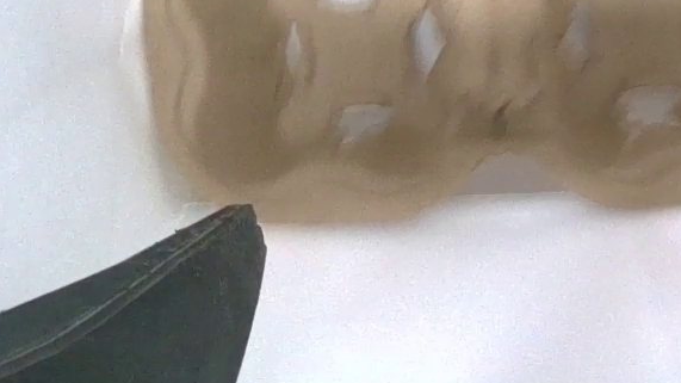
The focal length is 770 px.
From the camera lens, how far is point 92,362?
0.10m

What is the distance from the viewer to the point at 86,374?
93 mm

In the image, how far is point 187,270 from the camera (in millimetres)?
119

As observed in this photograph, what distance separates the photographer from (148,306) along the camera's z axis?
0.353 ft

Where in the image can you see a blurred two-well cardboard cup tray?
(494, 72)

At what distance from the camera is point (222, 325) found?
0.441ft
